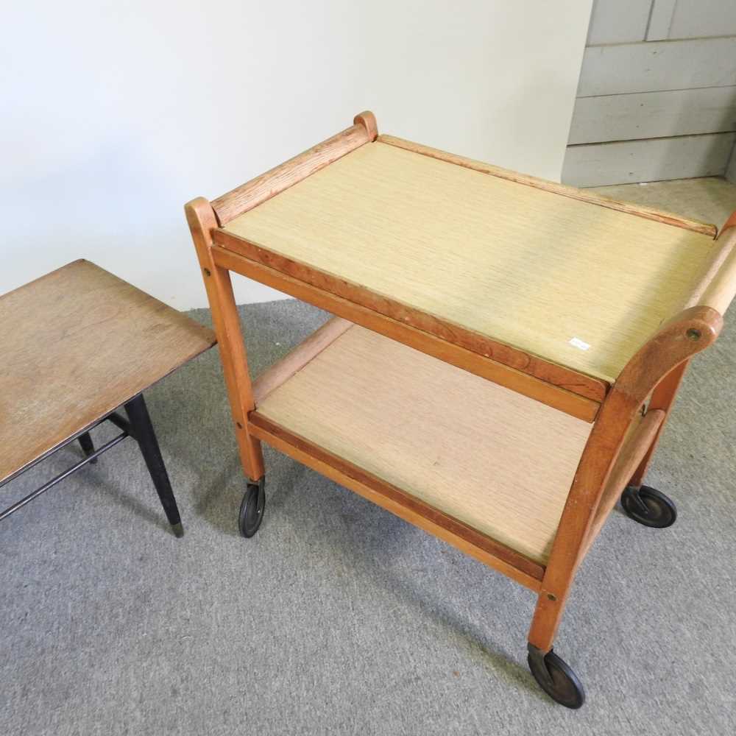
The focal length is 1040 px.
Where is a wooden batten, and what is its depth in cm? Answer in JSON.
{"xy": [412, 336], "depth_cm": 131.5}
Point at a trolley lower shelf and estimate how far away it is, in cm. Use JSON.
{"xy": [436, 435], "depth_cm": 159.8}
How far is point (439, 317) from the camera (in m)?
1.280
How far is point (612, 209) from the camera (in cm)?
147.2
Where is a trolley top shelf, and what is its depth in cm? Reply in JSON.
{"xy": [483, 257], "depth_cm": 138.5}
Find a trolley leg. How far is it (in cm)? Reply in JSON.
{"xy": [231, 359], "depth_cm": 155.7}
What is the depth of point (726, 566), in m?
1.705
